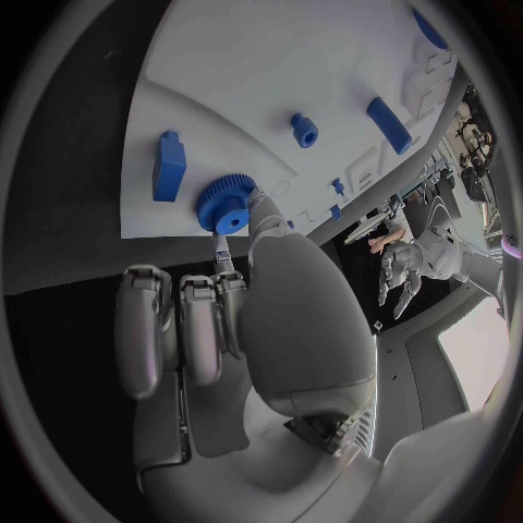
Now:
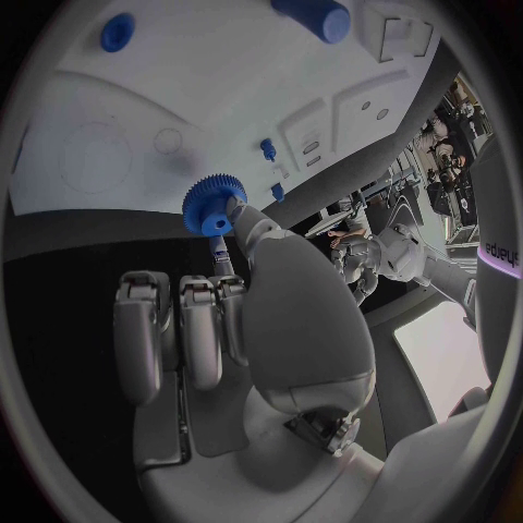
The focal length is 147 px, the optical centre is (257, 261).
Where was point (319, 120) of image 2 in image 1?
[373, 159]
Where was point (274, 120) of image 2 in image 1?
[344, 166]
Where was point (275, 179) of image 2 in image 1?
[334, 202]
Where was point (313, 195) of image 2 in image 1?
[358, 207]
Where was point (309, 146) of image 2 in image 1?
[364, 177]
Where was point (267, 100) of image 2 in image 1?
[344, 156]
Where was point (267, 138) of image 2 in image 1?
[337, 178]
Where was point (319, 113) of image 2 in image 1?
[374, 156]
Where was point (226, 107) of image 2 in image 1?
[321, 164]
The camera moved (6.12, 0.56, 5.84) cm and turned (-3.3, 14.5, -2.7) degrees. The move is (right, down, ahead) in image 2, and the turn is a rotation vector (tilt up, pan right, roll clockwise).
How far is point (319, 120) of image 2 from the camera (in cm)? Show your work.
Match in image 1: (373, 159)
Lens distortion: too large to triangulate
Depth by eye: about 12.6 cm
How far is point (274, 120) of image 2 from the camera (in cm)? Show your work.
Match in image 1: (344, 166)
Lens distortion: too large to triangulate
Depth by eye: about 11.9 cm
